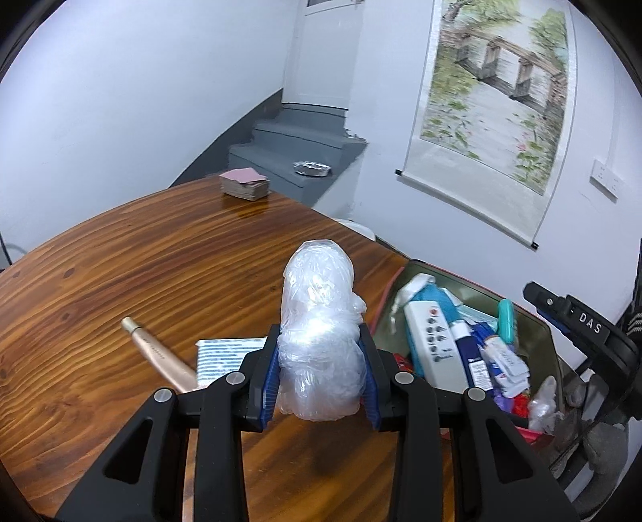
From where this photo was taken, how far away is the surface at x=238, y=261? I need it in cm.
34 cm from the camera.

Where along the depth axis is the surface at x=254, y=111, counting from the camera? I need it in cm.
159 cm, roughly.

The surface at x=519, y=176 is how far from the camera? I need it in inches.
Maybe 28 in.

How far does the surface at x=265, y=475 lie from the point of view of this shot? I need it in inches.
It's roughly 5 in from the lens.

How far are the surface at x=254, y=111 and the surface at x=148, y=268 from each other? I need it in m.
Best guess: 1.79 m.

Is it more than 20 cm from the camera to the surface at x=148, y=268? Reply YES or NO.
YES

